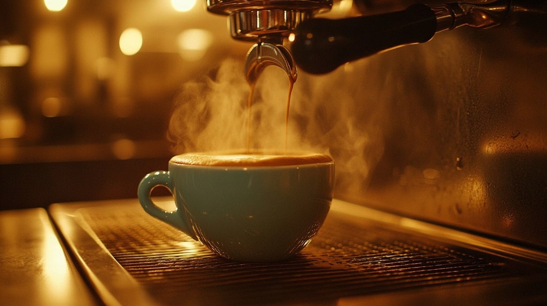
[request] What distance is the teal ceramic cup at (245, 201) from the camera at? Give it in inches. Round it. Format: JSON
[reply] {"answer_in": 20}
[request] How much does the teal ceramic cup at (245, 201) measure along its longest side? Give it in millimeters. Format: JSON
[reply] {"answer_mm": 110}
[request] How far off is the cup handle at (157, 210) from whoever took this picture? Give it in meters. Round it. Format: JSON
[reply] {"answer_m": 0.55}
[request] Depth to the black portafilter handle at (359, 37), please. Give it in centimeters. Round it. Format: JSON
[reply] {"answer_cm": 50}
